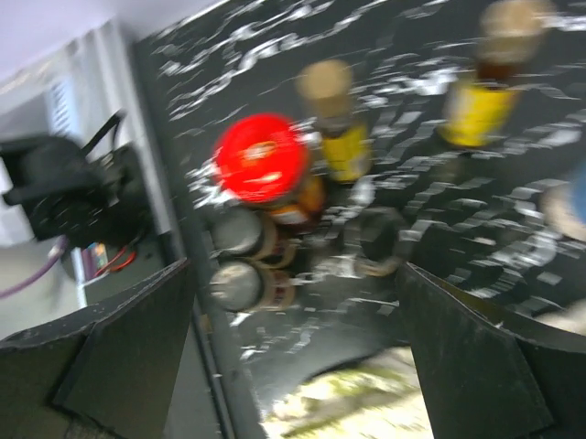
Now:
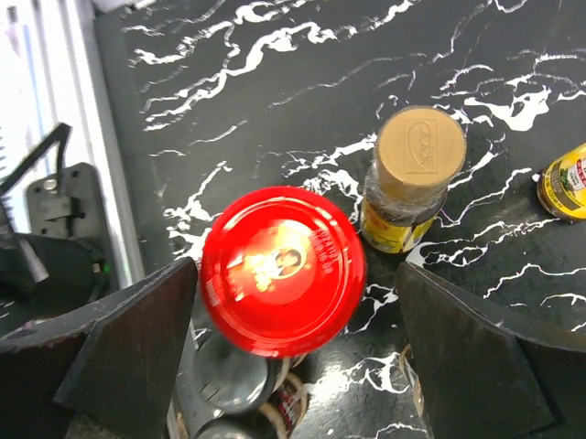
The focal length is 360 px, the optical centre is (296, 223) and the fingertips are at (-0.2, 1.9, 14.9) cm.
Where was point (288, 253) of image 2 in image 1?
[266, 145]
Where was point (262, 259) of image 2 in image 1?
[252, 150]
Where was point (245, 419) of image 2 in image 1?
[247, 260]
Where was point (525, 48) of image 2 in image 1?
[439, 39]
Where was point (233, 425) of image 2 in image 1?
[240, 261]
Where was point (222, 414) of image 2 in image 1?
[233, 255]
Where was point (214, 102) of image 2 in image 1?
[222, 95]
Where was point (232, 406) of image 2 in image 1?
[238, 249]
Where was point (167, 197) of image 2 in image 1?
[192, 161]
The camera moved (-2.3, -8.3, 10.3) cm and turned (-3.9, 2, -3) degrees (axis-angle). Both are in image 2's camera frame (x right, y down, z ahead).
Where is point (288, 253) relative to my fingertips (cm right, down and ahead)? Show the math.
Same point in image 1: (266, 145)
Lens distortion: small
Without the rotation = (266, 145) rotated by (3.9, -2, 3) degrees = (258, 117)
Shift in y = 117 − 253 = -136 px
Pixels from centre = 117 − 223 = -106 px
Depth = (focal length × move down − pixels from centre × move ahead) / shift = (360 × (-8.3) − (-106) × 10.3) / (-136) = (-2988 − (-1091.8)) / (-136) = -1896.2 / (-136) = 13.9 cm
Right of the camera = (x − centre x) × depth / focal length = (288 − 296) × 13.9 / 360 = -0.3 cm
Down from the camera = (y − centre y) × depth / focal length = (253 − 223) × 13.9 / 360 = 1.2 cm
From the fingertips = (right, down, depth) − fingertips = (-0.3, 1.2, 13.9) − (-0.2, 1.9, 14.9) = (-0.1, -0.7, -1.0) cm
Between the fingers? maybe
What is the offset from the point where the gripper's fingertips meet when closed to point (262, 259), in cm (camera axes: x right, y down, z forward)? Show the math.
Same point in image 1: (252, 150)
Lens distortion: small
Without the rotation = (252, 150) rotated by (3.9, -2, 3) degrees = (243, 121)
Shift in y = 121 − 259 = -138 px
Pixels from centre = 121 − 223 = -102 px
Depth = (focal length × move down − pixels from centre × move ahead) / shift = (360 × (-8.3) − (-102) × 10.3) / (-138) = (-2988 − (-1050.6)) / (-138) = -1937.4 / (-138) = 14.0 cm
Right of the camera = (x − centre x) × depth / focal length = (262 − 296) × 14.0 / 360 = -1.3 cm
Down from the camera = (y − centre y) × depth / focal length = (259 − 223) × 14.0 / 360 = 1.4 cm
From the fingertips = (right, down, depth) − fingertips = (-1.3, 1.4, 14.0) − (-0.2, 1.9, 14.9) = (-1.1, -0.5, -0.9) cm
Between the fingers? yes
